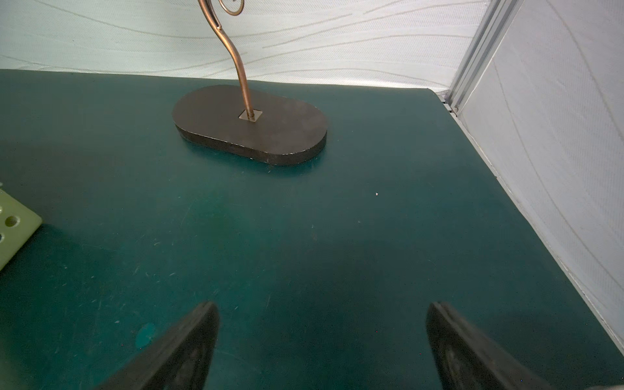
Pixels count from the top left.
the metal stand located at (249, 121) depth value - 30 cm
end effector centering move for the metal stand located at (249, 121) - 10 cm left and 3 cm up
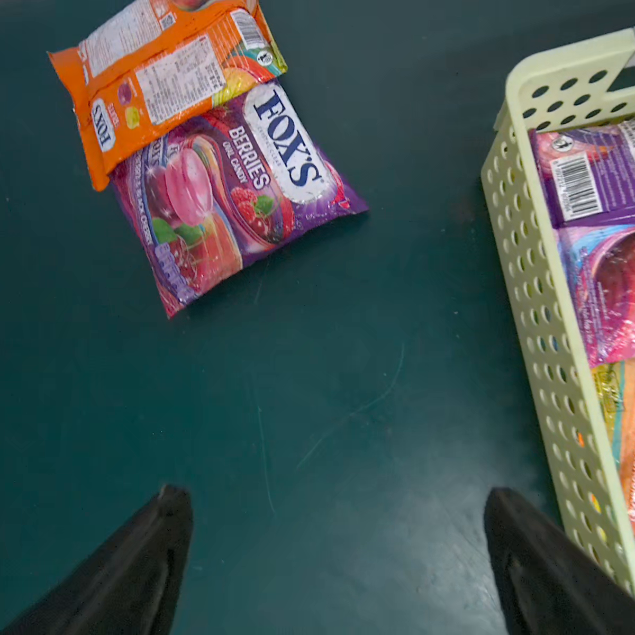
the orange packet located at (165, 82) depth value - 26 cm
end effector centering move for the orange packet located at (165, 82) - 12 cm left and 11 cm up
